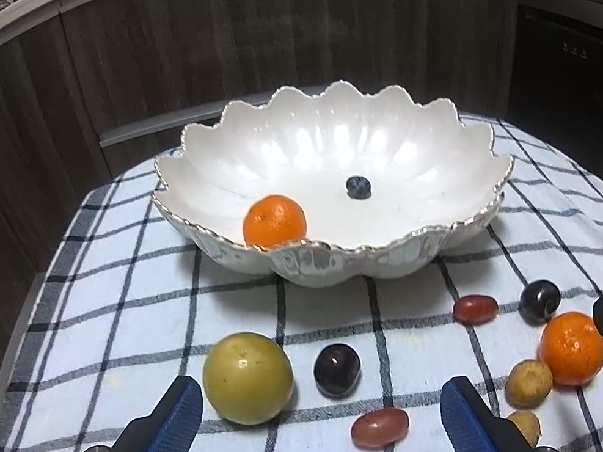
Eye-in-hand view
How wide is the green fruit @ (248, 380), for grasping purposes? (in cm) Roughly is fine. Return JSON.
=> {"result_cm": 5}
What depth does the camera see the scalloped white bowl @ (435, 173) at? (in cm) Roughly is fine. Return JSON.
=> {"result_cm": 33}
